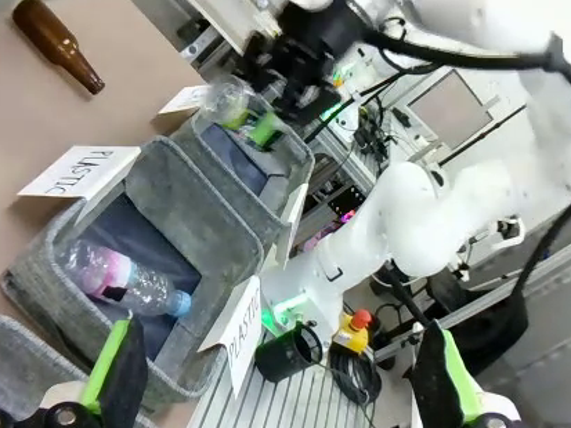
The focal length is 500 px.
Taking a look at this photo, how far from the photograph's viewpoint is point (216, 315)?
649 mm

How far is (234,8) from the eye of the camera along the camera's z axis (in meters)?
1.841

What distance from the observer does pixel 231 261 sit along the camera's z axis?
0.698m

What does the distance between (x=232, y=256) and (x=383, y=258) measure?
1.183 feet

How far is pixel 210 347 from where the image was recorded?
21.24 inches

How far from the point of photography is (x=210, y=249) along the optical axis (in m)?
0.692

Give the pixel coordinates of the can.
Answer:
[226,101]

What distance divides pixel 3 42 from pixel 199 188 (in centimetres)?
41.1

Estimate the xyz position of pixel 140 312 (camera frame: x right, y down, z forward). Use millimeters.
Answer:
(-170, 116, 559)

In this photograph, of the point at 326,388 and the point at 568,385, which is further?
the point at 568,385

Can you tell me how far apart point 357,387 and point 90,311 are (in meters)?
0.810

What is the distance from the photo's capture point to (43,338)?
0.454m

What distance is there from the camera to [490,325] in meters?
2.291

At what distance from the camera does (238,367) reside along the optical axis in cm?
59.9

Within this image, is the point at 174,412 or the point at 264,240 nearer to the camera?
the point at 174,412

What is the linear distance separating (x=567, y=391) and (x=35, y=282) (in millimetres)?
3339

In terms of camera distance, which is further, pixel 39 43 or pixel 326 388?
pixel 326 388

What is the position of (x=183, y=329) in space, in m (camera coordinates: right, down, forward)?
(-0.126, 0.143, 0.597)
